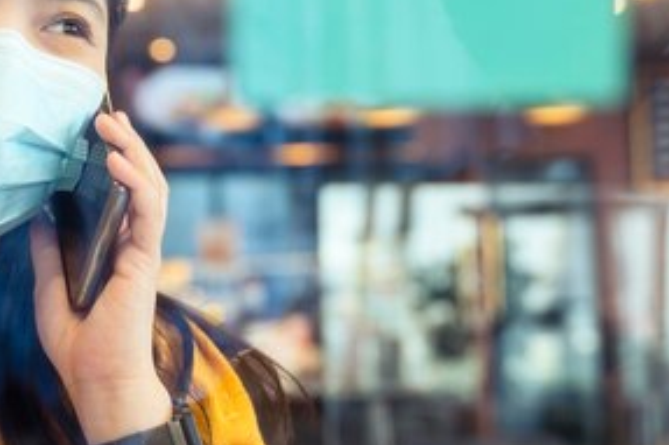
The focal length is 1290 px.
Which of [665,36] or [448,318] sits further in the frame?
[448,318]

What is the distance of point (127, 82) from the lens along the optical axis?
1408 millimetres

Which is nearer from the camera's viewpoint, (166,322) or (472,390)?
(166,322)

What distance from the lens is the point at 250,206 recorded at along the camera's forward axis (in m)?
4.26

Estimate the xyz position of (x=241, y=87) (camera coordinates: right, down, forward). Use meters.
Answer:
(-0.25, -0.36, 3.40)

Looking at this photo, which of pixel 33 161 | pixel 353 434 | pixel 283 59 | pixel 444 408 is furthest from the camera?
pixel 444 408

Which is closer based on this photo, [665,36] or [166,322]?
[166,322]

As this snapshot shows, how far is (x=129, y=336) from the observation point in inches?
51.2

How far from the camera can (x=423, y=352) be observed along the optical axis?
23.5 feet

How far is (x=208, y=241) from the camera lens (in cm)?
254

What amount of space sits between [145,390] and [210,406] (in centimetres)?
8

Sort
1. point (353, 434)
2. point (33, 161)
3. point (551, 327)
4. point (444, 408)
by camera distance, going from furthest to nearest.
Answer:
1. point (551, 327)
2. point (444, 408)
3. point (353, 434)
4. point (33, 161)

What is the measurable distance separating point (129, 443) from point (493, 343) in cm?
680

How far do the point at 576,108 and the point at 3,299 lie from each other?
23.2ft

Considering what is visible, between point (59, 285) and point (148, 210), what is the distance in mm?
119

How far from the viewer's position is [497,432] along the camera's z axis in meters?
7.50

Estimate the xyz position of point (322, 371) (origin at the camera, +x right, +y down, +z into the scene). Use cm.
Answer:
(-4, 49, 429)

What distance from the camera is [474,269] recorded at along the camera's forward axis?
24.5ft

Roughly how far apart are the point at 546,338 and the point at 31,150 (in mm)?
7169

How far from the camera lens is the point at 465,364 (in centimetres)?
752

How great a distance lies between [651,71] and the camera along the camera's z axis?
6354 millimetres

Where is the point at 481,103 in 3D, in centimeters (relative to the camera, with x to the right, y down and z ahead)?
(55, -45, 495)

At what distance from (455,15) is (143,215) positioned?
8.53 feet
